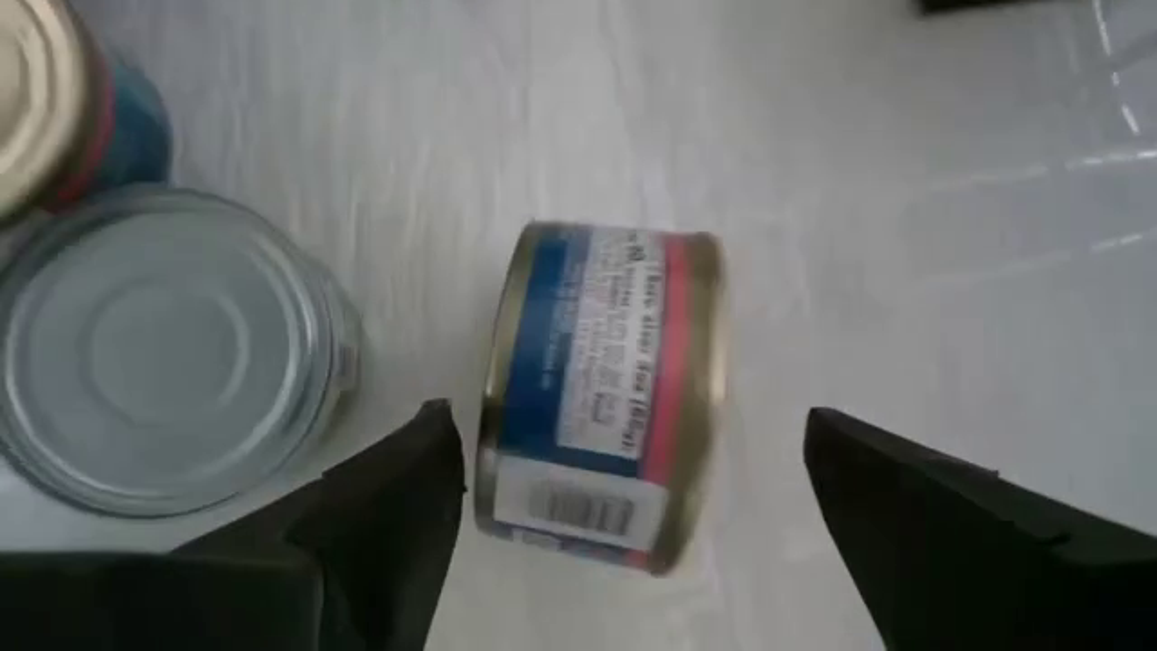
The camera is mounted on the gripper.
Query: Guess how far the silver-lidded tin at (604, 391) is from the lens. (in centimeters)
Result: 10.8 cm.
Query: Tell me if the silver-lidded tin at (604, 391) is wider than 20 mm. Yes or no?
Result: Yes.
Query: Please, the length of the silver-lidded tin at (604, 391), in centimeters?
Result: 6.8 cm.
